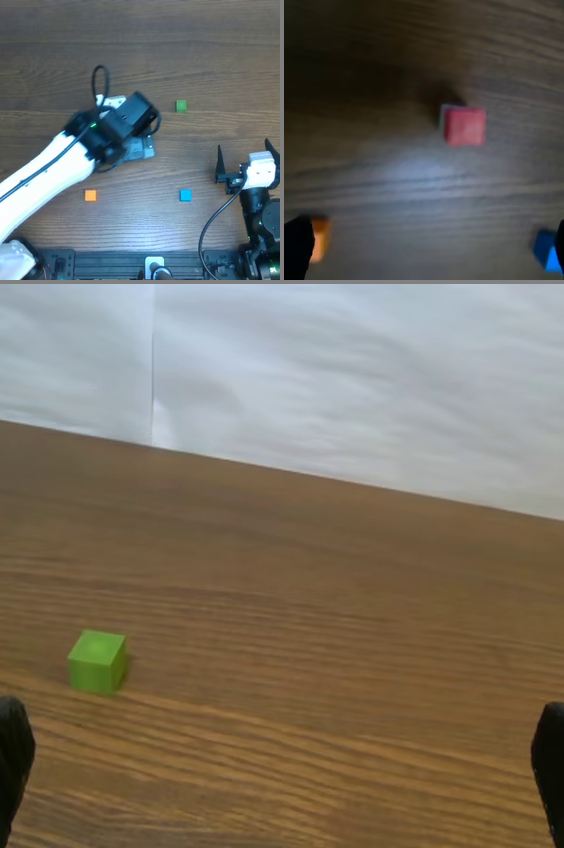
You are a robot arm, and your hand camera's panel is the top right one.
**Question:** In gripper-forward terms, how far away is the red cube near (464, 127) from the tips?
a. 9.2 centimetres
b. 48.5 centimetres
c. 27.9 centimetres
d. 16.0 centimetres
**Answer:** a. 9.2 centimetres

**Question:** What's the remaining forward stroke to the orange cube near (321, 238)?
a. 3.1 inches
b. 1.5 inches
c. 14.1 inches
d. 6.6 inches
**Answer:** a. 3.1 inches

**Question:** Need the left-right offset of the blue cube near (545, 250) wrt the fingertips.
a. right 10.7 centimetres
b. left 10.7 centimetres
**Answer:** a. right 10.7 centimetres

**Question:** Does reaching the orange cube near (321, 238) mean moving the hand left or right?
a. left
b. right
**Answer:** a. left

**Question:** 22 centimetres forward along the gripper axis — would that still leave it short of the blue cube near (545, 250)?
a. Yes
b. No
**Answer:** b. No

